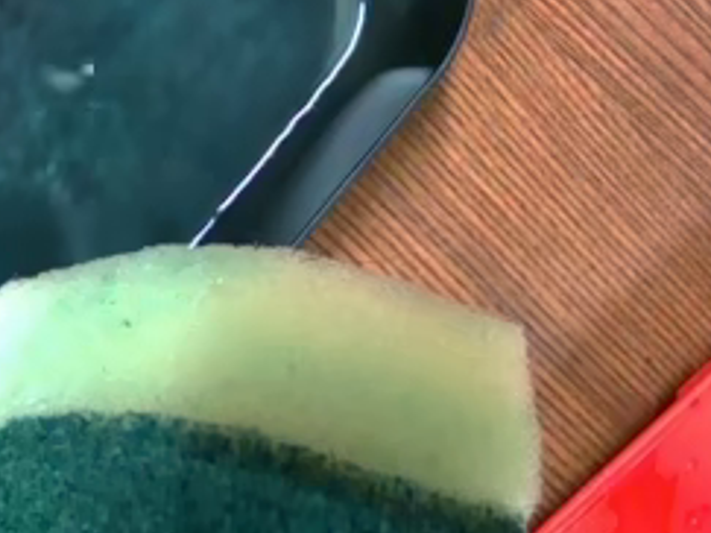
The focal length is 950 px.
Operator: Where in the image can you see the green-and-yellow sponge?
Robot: [209, 490]
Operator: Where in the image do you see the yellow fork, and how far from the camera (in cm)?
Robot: no yellow fork in this image
